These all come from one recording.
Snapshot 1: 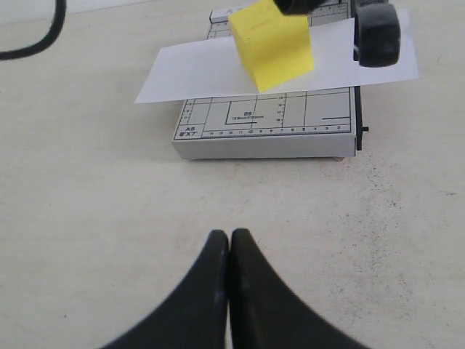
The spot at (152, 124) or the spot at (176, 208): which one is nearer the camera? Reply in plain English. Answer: From the camera's viewpoint, the closer of the spot at (152, 124) and the spot at (176, 208) is the spot at (176, 208).
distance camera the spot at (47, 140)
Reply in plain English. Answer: In this image, the depth of the spot at (47, 140) is roughly 0.486m.
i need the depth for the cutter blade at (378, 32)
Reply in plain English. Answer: The camera depth at the cutter blade at (378, 32) is 0.170m.
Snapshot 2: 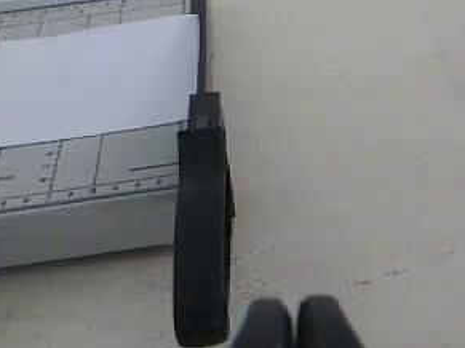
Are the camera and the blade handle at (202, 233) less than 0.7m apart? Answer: Yes.
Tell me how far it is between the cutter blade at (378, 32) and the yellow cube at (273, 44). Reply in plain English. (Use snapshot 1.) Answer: A straight line from the cutter blade at (378, 32) to the yellow cube at (273, 44) would be 0.175m long.
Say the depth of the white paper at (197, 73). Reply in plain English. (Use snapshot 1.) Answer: The estimated depth of the white paper at (197, 73) from the camera is 0.423m.
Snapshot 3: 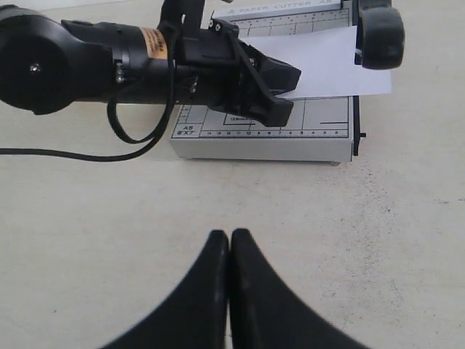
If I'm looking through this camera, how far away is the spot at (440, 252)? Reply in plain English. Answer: The range from the camera to the spot at (440, 252) is 0.274m.
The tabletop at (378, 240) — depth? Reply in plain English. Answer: The tabletop at (378, 240) appears at a camera distance of 0.290m.
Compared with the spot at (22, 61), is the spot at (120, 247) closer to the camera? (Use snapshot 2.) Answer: Yes.
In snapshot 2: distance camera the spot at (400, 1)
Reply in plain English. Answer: The range from the camera to the spot at (400, 1) is 0.538m.
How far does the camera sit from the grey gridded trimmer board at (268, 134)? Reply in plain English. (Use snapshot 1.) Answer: Along the camera's viewing axis, the grey gridded trimmer board at (268, 134) is 0.335m out.
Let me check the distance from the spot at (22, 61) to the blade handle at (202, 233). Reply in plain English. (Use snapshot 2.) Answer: Measured point to point, the spot at (22, 61) and the blade handle at (202, 233) are 0.224m apart.
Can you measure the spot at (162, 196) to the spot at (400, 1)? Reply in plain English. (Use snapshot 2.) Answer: The actual distance between the spot at (162, 196) and the spot at (400, 1) is close to 0.267m.
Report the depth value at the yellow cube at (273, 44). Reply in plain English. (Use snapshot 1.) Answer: The distance from the camera to the yellow cube at (273, 44) is 0.335m.
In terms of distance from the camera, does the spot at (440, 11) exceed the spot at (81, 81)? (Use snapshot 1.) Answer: No.
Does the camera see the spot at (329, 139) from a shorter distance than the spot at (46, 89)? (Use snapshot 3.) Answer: No.
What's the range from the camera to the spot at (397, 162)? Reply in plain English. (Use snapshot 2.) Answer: The distance from the camera to the spot at (397, 162) is 0.407m.
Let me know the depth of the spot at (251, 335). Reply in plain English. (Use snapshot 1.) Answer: In camera coordinates, the spot at (251, 335) has a depth of 0.064m.
